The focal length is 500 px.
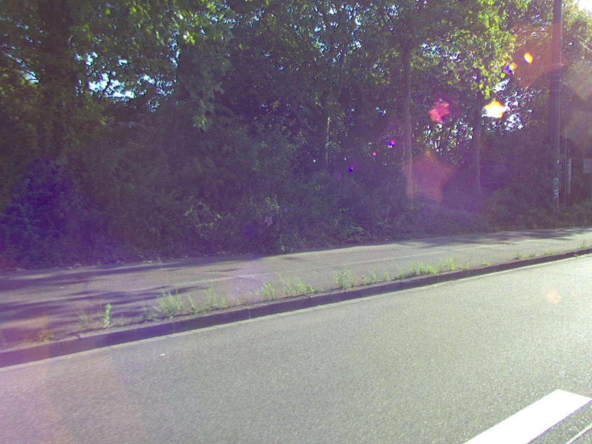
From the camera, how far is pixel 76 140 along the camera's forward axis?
30.3 feet

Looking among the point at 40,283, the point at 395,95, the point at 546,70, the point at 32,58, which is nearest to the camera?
the point at 40,283

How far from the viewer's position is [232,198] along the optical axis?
11.3 m

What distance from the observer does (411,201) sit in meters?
15.1

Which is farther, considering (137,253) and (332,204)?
(332,204)

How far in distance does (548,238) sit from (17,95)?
14191mm

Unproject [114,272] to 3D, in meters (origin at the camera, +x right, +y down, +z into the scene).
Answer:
(-2.84, 0.75, 7.98)

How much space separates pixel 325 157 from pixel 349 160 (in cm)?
127

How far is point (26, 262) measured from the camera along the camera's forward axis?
322 inches

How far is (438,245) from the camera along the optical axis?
12442 millimetres

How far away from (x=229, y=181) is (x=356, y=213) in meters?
4.45

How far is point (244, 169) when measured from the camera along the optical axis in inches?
441

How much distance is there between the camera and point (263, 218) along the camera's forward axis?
10956 millimetres

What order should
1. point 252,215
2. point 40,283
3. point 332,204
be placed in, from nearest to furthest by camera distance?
point 40,283, point 252,215, point 332,204

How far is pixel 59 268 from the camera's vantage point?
26.6ft

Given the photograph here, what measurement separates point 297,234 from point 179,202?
2.67 m

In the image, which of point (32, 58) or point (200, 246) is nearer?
point (32, 58)

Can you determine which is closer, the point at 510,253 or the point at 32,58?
the point at 32,58

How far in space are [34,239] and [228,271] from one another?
10.8 ft

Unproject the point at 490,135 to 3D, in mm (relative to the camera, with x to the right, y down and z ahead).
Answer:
(14589, -6218, 37299)

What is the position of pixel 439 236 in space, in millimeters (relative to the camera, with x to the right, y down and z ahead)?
(4135, 390, 14477)

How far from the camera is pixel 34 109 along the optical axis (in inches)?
377

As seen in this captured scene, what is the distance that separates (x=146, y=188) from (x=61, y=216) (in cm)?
158
